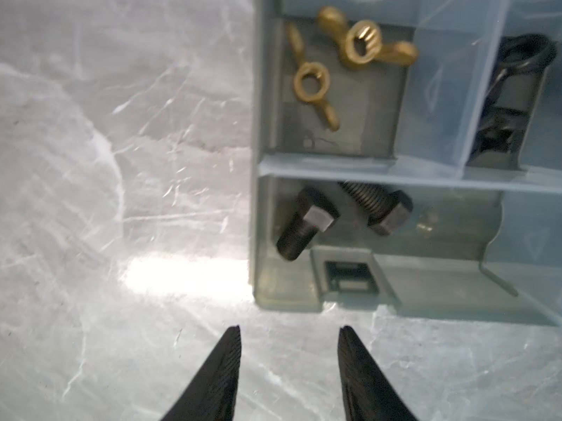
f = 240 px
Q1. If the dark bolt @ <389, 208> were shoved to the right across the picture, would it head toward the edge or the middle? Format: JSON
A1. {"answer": "the edge"}

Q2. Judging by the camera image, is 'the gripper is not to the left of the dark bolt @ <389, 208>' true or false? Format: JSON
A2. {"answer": "false"}

